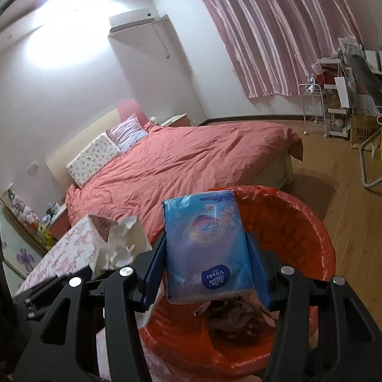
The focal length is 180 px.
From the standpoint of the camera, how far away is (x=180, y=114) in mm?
2753

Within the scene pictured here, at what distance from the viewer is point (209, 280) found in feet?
0.301

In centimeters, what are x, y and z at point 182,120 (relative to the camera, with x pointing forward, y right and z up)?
(238.6, -12.5, 97.0)

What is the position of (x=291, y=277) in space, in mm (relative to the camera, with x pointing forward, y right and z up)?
(63, 43, -38)

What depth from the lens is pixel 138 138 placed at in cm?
211.4

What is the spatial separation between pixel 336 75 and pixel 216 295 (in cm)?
183.0

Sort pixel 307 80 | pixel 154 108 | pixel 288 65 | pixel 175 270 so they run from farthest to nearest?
pixel 154 108 → pixel 288 65 → pixel 307 80 → pixel 175 270

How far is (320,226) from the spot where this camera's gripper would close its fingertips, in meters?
0.139

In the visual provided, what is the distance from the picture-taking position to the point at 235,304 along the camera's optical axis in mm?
318

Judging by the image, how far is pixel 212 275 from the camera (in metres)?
0.093

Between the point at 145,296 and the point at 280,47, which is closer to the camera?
the point at 145,296

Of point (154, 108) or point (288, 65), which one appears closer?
point (288, 65)

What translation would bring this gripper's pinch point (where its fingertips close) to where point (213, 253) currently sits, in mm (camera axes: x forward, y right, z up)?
(-29, -1, 1)

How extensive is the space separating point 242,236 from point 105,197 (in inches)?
51.12

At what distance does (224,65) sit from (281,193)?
8.645 feet

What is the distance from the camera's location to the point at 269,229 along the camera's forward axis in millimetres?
280

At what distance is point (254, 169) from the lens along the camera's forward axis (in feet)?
2.615

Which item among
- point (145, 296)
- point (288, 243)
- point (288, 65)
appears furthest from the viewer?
point (288, 65)

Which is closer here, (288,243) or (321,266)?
(321,266)

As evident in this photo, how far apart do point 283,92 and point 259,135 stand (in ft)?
4.562

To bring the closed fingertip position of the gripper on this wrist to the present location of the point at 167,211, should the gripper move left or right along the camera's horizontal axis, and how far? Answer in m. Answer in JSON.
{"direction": "left", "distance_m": 0.029}

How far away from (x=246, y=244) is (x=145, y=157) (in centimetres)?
156.1

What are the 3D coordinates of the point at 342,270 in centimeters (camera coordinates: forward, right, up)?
(58.2, 72.1, -39.6)

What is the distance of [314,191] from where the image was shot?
1.033 m

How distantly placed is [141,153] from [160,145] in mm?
214

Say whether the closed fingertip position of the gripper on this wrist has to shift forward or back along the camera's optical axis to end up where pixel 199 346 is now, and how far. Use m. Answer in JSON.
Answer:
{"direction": "forward", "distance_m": 0.020}

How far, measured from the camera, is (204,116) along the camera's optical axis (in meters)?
3.048
